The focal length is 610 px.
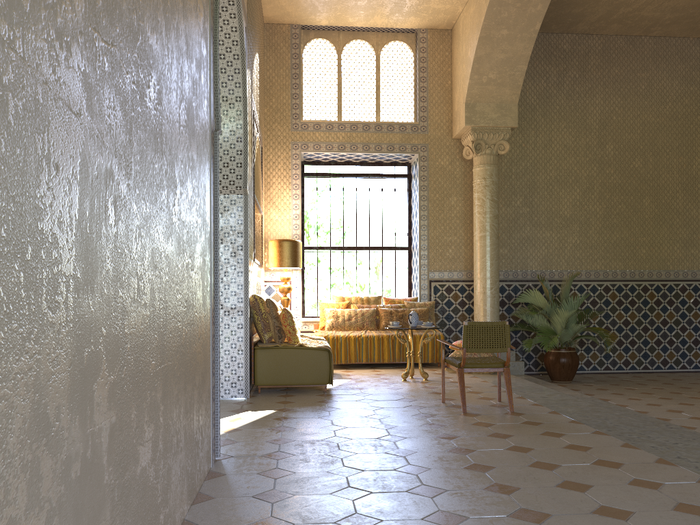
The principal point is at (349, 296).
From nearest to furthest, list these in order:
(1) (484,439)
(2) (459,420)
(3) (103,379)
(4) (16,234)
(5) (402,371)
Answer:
(4) (16,234) < (3) (103,379) < (1) (484,439) < (2) (459,420) < (5) (402,371)

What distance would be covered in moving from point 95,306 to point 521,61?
12575 millimetres

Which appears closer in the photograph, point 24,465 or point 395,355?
point 24,465

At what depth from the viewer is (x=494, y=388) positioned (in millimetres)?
10110

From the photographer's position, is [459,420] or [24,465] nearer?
[24,465]

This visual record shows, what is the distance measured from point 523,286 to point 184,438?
39.0 feet

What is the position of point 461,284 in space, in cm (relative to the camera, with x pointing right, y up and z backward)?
(267, 30, -1457)

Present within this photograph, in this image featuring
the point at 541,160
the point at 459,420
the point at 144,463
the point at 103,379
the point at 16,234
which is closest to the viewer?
the point at 16,234

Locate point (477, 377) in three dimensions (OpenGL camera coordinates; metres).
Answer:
(2.44, -1.55, -11.60)

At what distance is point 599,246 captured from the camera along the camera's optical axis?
14862 millimetres

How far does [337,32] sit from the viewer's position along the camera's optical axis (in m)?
14.6

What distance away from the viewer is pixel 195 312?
467 cm

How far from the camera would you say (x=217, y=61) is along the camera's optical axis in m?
5.77

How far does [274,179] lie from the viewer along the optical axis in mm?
14215

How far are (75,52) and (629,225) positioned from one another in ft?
49.3

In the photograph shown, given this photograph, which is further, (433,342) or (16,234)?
(433,342)

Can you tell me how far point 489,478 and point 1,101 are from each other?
4.55 m

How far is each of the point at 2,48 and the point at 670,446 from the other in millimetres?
6549

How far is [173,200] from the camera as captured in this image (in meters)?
3.87

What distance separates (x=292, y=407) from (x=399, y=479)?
360 cm

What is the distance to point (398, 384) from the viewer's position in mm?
10634

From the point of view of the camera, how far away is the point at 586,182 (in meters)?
14.9

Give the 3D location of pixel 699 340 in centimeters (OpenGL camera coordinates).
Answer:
(871, -111, -1508)
